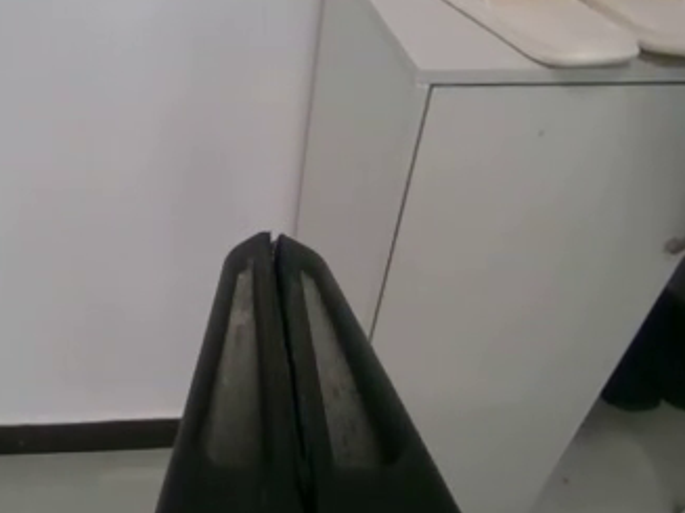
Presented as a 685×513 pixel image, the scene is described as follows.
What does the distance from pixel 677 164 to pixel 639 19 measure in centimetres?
11.6

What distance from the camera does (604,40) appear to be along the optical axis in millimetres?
526

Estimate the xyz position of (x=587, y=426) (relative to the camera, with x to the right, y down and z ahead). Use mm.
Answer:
(381, 271, 1166)

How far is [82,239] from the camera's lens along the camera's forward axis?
87.1 cm

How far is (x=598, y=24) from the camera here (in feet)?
1.821

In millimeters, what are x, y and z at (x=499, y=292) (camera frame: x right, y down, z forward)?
(135, 32, 642)

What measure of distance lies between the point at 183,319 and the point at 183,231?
16.3cm

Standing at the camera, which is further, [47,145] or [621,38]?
[47,145]

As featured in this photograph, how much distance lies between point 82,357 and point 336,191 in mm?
533

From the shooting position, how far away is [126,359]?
3.368ft

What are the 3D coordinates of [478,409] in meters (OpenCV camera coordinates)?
(0.141, 0.163, 0.761)

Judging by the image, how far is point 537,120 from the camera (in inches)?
20.89

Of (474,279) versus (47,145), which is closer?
(474,279)

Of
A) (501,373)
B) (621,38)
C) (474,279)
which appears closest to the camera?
(621,38)

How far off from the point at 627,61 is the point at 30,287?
0.751 m

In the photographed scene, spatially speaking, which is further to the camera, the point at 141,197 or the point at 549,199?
the point at 141,197

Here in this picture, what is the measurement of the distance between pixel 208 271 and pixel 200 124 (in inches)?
8.83

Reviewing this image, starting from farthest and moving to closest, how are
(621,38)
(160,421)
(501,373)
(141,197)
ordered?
(160,421) → (141,197) → (501,373) → (621,38)

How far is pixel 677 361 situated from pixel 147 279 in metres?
0.704

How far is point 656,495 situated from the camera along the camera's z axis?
3.645 feet

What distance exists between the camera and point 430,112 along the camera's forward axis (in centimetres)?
50.1

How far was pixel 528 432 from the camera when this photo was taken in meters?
0.818

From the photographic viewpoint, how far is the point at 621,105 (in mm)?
542
